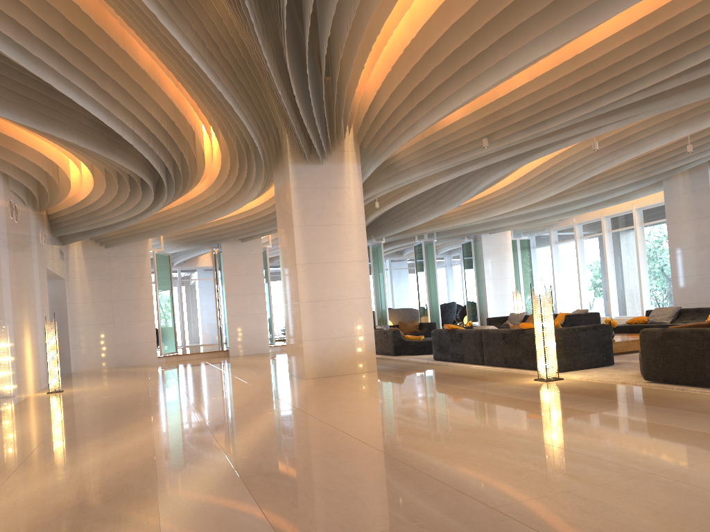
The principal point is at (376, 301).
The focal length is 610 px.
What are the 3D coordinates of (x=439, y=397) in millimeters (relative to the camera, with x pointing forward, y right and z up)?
(6727, 689, -1057)

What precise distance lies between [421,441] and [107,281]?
15.9 meters

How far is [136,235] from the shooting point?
1696 cm

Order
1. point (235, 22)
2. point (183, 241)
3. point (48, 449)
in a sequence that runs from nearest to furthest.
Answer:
point (48, 449)
point (235, 22)
point (183, 241)

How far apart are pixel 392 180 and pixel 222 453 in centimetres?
847

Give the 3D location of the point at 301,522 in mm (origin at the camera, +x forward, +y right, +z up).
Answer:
(2969, -359, -1069)

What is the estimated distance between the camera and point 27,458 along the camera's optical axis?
16.8 ft

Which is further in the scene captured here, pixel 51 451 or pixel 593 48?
pixel 593 48

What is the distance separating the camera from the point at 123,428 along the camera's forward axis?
6.35 m

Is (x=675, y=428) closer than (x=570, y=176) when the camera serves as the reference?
Yes

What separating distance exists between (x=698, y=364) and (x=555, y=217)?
47.0 feet

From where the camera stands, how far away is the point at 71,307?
58.1 feet

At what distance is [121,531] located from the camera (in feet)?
10.0

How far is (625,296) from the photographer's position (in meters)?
19.5

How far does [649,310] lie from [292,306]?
25.1 feet

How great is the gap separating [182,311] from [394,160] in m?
16.5

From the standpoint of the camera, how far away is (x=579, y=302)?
21.5 m

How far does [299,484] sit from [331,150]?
733cm

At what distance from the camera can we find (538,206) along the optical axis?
1712cm

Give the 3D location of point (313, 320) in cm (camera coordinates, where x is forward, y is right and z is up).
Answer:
(1005, -102, -31)

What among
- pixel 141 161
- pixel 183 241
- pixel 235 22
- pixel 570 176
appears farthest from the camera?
pixel 183 241

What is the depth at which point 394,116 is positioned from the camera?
8.90 metres

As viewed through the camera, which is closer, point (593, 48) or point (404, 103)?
point (593, 48)
